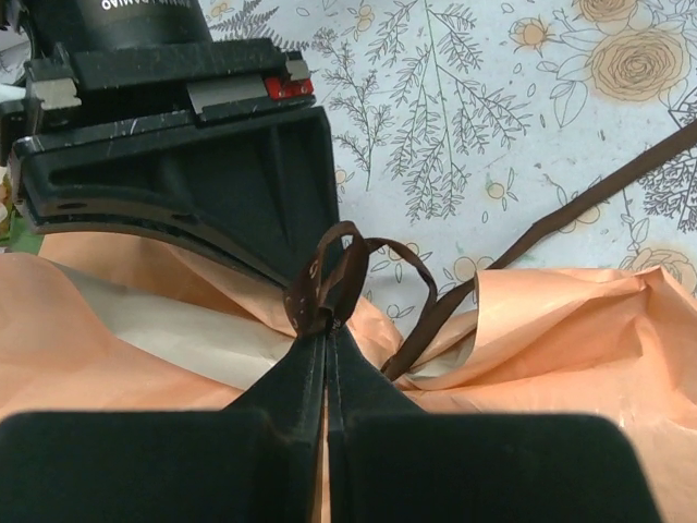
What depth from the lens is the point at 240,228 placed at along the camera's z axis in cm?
16.0

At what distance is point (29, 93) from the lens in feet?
0.371

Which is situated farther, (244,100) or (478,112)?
(478,112)

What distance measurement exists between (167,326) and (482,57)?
0.215 meters

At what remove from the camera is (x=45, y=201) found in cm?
12.1

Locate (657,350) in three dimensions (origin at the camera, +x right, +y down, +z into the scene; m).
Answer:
(0.099, 0.029, 0.151)

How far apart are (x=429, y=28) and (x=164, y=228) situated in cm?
20.3

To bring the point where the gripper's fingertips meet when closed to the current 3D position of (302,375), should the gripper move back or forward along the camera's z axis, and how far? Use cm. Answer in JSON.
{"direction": "back", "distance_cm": 5.4}

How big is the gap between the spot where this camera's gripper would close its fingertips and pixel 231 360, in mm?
67

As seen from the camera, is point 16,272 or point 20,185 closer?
point 20,185

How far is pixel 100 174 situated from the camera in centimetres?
13.2

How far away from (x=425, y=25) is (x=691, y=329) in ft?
0.711

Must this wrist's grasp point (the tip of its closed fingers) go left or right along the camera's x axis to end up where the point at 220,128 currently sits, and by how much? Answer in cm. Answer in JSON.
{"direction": "left", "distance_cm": 3.5}

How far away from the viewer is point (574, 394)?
0.156 metres

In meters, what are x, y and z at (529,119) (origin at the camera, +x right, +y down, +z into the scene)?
(0.092, -0.072, 0.240)

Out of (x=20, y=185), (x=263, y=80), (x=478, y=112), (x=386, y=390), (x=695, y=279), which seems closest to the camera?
(x=386, y=390)

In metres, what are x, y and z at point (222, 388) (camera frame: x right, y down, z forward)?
(-0.056, 0.057, 0.208)

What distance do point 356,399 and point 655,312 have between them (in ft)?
0.390

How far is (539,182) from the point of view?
0.757 ft

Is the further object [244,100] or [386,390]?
[244,100]

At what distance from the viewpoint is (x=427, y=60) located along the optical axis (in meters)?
0.271

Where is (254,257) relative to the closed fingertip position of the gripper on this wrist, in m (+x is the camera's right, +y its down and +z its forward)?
(-0.027, -0.022, 0.015)

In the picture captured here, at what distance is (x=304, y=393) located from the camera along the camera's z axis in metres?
0.085

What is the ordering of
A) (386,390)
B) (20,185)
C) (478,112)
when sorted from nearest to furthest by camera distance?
(386,390) < (20,185) < (478,112)

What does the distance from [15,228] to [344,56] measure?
25.5 centimetres

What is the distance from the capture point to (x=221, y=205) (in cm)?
15.6

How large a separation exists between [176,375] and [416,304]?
12.0 cm
